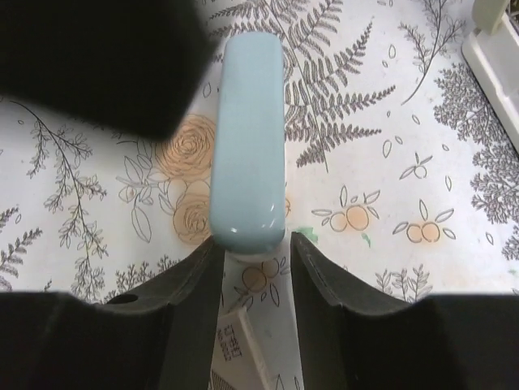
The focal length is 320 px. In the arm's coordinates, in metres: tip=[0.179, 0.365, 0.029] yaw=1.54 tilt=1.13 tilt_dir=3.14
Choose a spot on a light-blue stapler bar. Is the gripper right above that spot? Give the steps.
Light-blue stapler bar: pixel (247, 172)
Spot straight below the gripper: (256, 239)
Offset right in the picture ≈ -0.001 m
Offset up in the picture ≈ 0.019 m
Picture right, in the arm's axes = (cos(yaw), sin(yaw)) = (cos(1.54), sin(1.54)) = (0.031, 1.000)
Picture up, in the arm's axes = (-sin(yaw), cos(yaw)) = (-1.000, 0.031)
Move = offset right * picture right + offset up * picture up = -0.001 * (0.031, 1.000) + 0.019 * (-1.000, 0.031) = (-0.019, 0.000) m
Goal = tip + move = (0.179, 0.365) + (-0.019, 0.000) = (0.160, 0.365) m
Length of the move = sqrt((-0.019)^2 + 0.000^2) = 0.019 m
Lined up (within 0.02 m)? 0.019 < 0.02, so yes
